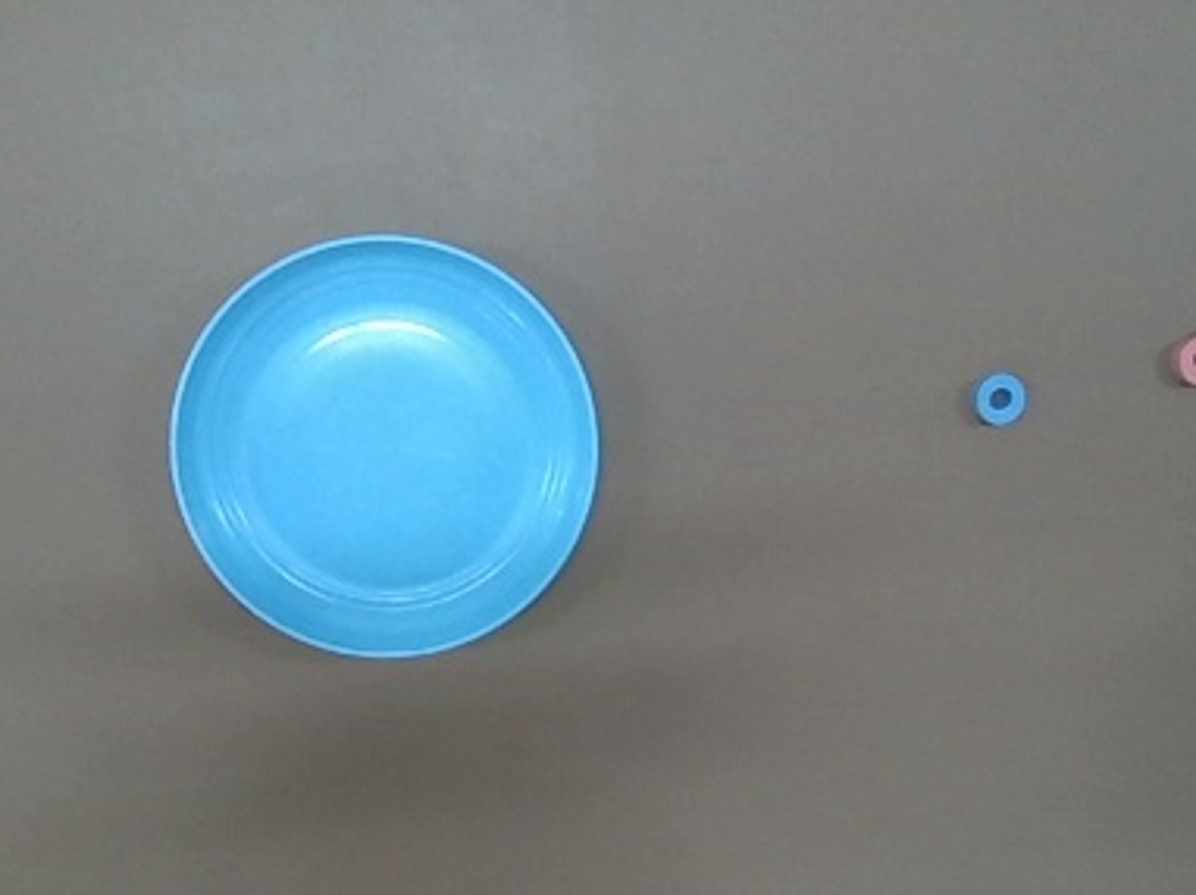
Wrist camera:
Planning a pinch grasp on the blue plate near (389, 445): how wide is it?
(1) 35.6 centimetres
(2) 19.8 centimetres
2
